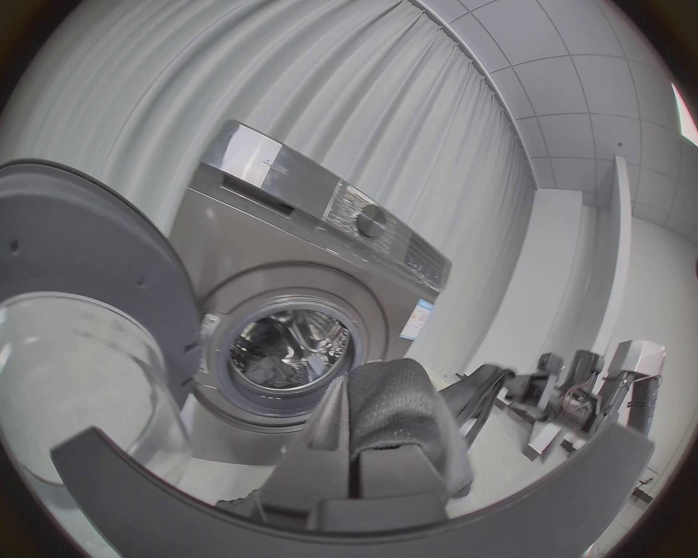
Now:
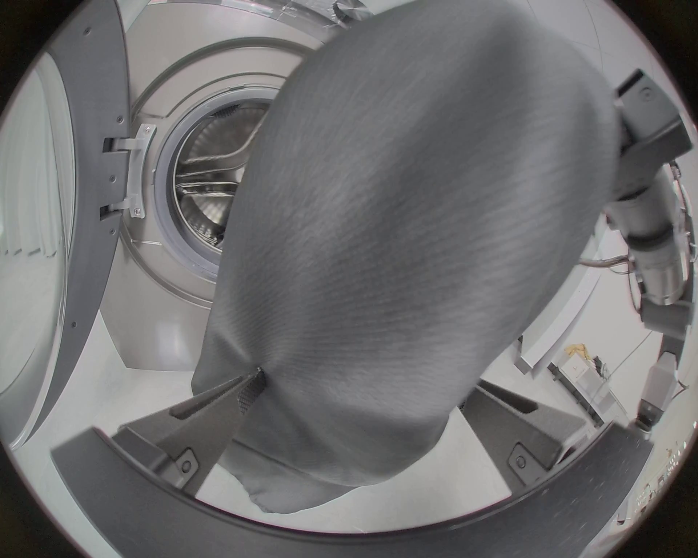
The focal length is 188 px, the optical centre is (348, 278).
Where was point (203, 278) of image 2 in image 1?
[246, 411]
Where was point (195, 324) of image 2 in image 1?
[232, 436]
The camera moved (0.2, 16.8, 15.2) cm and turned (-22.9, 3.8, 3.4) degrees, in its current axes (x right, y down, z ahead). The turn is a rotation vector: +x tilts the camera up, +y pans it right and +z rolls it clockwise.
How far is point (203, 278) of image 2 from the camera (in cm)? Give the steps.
Same point in image 1: (246, 411)
Lens distortion: too large to triangulate
Depth ≈ 27.5 cm
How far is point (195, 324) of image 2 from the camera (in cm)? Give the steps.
Same point in image 1: (232, 436)
Lens distortion: too large to triangulate
Depth ≈ 30.3 cm
